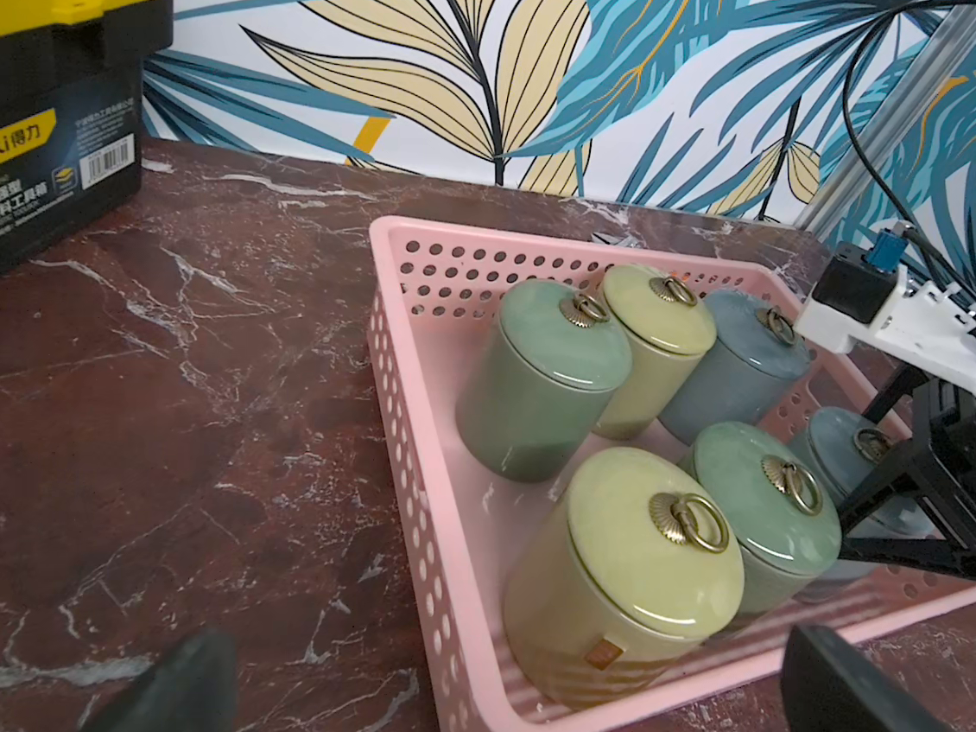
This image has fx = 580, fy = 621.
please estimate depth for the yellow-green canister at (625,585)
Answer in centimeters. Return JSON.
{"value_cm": 21.9}
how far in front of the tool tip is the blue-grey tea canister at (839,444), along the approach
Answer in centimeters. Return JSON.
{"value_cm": 20.3}
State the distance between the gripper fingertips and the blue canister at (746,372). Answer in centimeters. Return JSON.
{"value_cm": 32.2}
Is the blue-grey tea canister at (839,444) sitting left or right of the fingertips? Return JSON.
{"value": "right"}
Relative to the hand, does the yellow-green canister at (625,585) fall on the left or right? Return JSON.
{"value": "right"}
